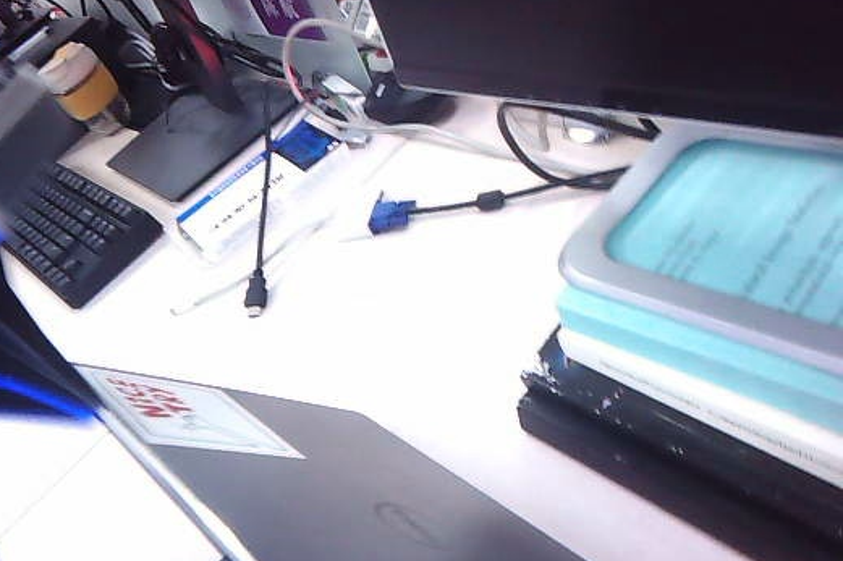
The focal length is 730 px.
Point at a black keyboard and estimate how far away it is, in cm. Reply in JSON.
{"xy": [73, 233], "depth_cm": 86.7}
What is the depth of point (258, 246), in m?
0.71
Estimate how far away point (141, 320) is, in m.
0.75
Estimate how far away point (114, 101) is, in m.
1.11
